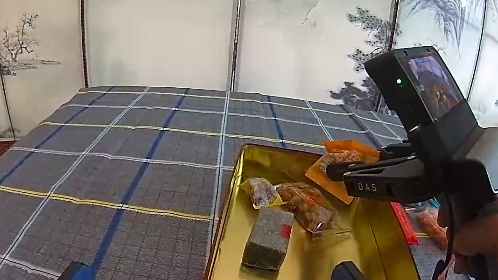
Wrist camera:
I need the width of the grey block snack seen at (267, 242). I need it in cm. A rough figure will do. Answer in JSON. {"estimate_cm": 4}
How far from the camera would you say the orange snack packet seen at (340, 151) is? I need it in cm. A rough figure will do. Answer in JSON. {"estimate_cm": 28}
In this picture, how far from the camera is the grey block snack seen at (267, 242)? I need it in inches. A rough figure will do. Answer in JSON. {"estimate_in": 10}
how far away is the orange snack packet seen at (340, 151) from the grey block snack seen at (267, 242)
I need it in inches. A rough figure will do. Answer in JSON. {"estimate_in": 5}
